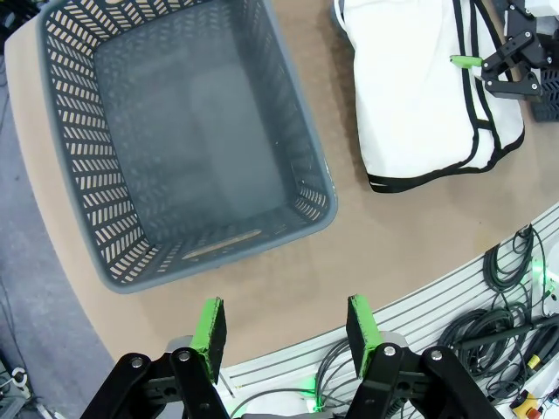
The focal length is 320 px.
Which sits closer to the camera, the spot at pixel [247, 227] or the spot at pixel [297, 228], in this frame? Answer in a sentence.

Out of the spot at pixel [247, 227] and the spot at pixel [297, 228], closest to the camera is the spot at pixel [297, 228].

How much more remote from the camera is the spot at pixel [539, 259] than the spot at pixel [232, 57] (meters)? Roughly is fine. Answer in a sentence.

The depth of the spot at pixel [539, 259] exceeds that of the spot at pixel [232, 57] by 0.25 m.

Camera distance of the spot at pixel [285, 319] (meters)? Roughly is fine. Answer in a sentence.

The distance from the camera to the spot at pixel [285, 319] is 0.41 m.

Please estimate how far the spot at pixel [232, 57] lies from the spot at pixel [539, 259]. Give it in meters. Roughly is fine. Answer in a sentence.

The 3D distance between the spot at pixel [232, 57] and the spot at pixel [539, 259] comes to 0.83 m.

Does the spot at pixel [89, 366] lie beyond 2 m of the camera? Answer yes or no.

No.

The spot at pixel [268, 254] — depth (meters)? Roughly is fine. Answer in a sentence.

The z-distance from the camera to the spot at pixel [268, 254] is 0.39 m.

Please give distance of the spot at pixel [297, 228] from the spot at pixel [285, 319]. Give it in meters. Roughly is fine. Answer in a sentence.

In the real scene, the spot at pixel [297, 228] and the spot at pixel [285, 319] are separated by 0.19 m, point to point.

